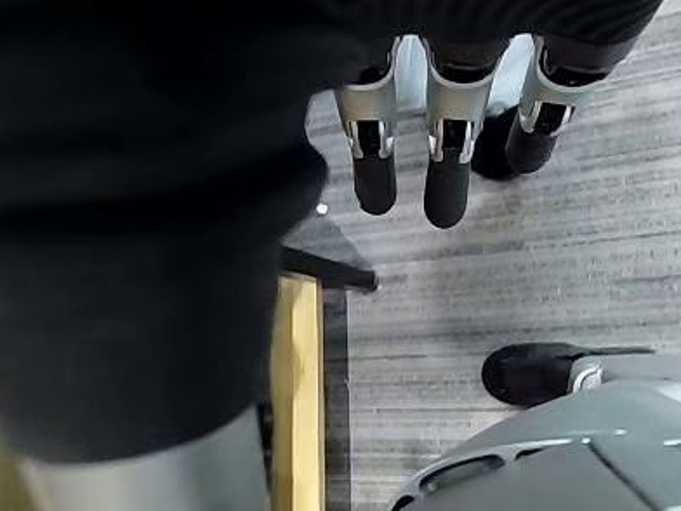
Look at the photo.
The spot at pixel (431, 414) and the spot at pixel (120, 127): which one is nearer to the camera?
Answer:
the spot at pixel (120, 127)
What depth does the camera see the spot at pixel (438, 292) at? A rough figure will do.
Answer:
0.58 meters
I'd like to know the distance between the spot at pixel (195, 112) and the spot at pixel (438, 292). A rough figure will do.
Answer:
0.55 meters
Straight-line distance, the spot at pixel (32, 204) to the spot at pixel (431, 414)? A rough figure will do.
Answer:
0.56 meters
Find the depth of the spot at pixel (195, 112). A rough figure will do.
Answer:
0.05 meters
